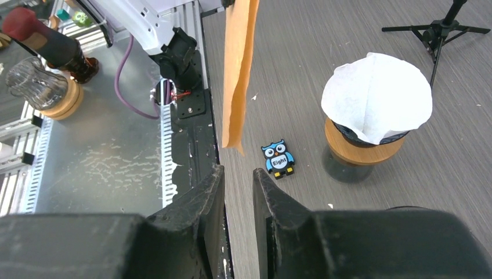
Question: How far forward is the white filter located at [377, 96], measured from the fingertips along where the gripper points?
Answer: 13.4 cm in the pointing direction.

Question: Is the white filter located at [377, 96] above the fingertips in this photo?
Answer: Yes.

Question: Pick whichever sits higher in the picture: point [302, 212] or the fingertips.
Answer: The fingertips are higher in the picture.

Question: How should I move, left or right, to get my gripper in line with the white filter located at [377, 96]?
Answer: Hmm, right.

